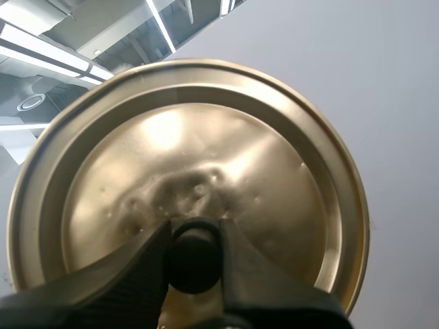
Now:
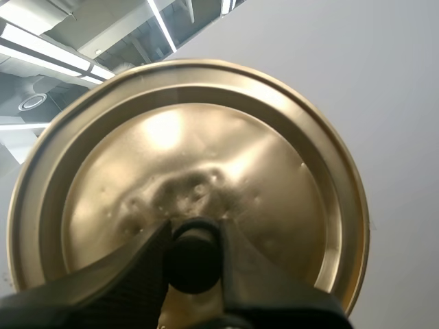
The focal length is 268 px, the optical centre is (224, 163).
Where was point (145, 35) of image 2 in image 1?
[144, 36]
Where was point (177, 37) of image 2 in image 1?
[176, 38]
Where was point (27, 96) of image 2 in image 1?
[25, 97]
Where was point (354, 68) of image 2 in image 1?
[354, 68]
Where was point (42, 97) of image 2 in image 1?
[41, 98]
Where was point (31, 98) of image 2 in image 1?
[29, 98]
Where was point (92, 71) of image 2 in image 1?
[91, 72]
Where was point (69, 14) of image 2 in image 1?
[68, 15]
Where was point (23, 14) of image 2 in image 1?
[22, 14]
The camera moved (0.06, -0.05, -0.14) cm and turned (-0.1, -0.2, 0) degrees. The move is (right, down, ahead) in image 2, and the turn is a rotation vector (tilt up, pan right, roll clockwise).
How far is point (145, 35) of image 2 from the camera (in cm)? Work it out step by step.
Match in image 1: (144, 36)
Lens distortion: small
Corrected for the turn = (144, 36) rotated by (0.1, 0.2, 0) degrees = (145, 36)
Parallax in y = 36 - 35 = 1 px, too small to triangulate
Depth by eye ≈ 265.4 cm
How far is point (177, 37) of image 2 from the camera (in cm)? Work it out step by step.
Match in image 1: (176, 38)
Lens distortion: small
Corrected for the turn = (176, 38) rotated by (0.1, 0.2, 0) degrees = (177, 38)
Parallax in y = 38 - 37 = 1 px, too small to triangulate
Depth by eye ≈ 271.1 cm
